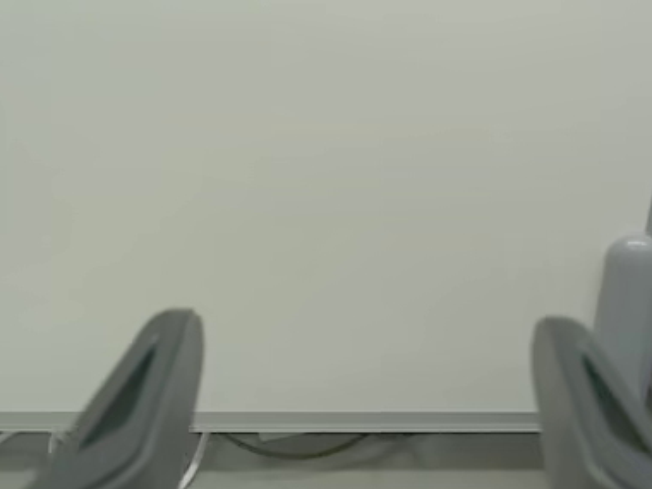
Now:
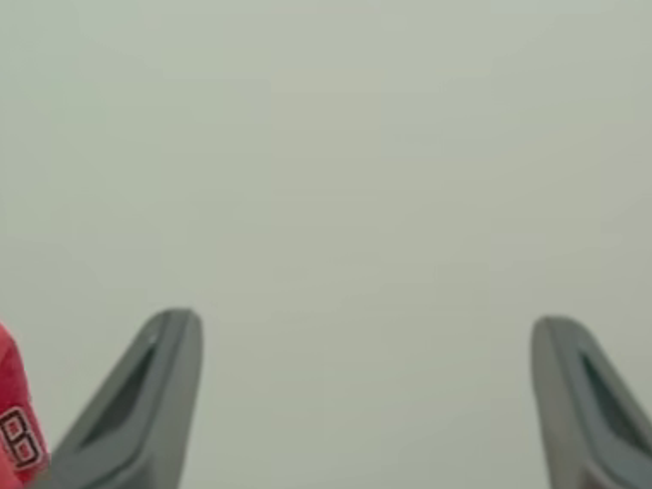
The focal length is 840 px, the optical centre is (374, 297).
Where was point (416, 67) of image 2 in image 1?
out of view
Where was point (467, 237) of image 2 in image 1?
out of view
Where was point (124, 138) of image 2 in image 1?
out of view
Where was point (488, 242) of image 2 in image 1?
out of view
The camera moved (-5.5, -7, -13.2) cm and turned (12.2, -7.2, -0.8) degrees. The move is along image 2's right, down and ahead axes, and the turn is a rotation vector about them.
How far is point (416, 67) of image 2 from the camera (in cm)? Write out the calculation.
Match in image 1: out of view, so can't triangulate
Depth by eye ≈ 62.9 cm
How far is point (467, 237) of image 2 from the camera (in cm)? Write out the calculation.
Match in image 1: out of view, so can't triangulate
Depth by eye ≈ 66.4 cm
